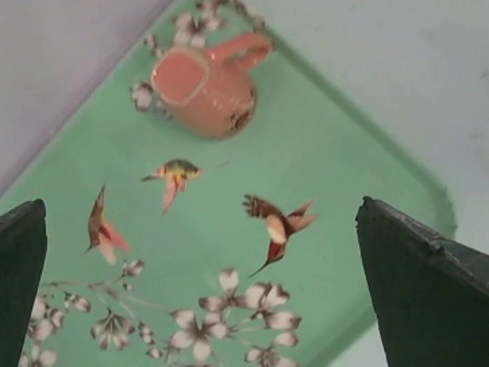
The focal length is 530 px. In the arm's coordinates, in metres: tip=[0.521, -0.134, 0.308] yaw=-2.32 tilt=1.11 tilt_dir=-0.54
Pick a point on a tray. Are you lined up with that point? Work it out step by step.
Tray: at (157, 327)
Going straight down, the gripper lands at: (349, 234)
Gap right in the image ≈ -0.166 m
Gap up in the image ≈ -0.077 m
Image right, in the arm's axes = (cos(yaw), sin(yaw)) = (cos(-2.32), sin(-2.32)) = (-0.681, -0.732)
Image up, in the arm's axes = (-sin(yaw), cos(yaw)) = (0.732, -0.681)
Move = gap right × image right + gap up × image up = -0.166 × (-0.681, -0.732) + (-0.077) × (0.732, -0.681) = (0.057, 0.174) m
Goal = tip + move = (0.521, -0.134) + (0.057, 0.174) = (0.578, 0.040) m
Length of the move = √(0.057² + 0.174²) = 0.183 m
Lined up (within 0.02 m)? 0.183 ≥ 0.02, so no
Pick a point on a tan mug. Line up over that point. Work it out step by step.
Tan mug: at (206, 85)
Going straight down, the gripper lands at: (349, 234)
Gap right in the image ≈ -0.081 m
Gap up in the image ≈ 0.103 m
Image right, in the arm's axes = (cos(yaw), sin(yaw)) = (cos(-2.32), sin(-2.32)) = (-0.681, -0.732)
Image up, in the arm's axes = (-sin(yaw), cos(yaw)) = (0.732, -0.681)
Move = gap right × image right + gap up × image up = -0.081 × (-0.681, -0.732) + 0.103 × (0.732, -0.681) = (0.131, -0.011) m
Goal = tip + move = (0.521, -0.134) + (0.131, -0.011) = (0.652, -0.145) m
Length of the move = √(0.131² + (-0.011)²) = 0.131 m
Already lined up (within 0.02 m)? 0.131 ≥ 0.02, so no
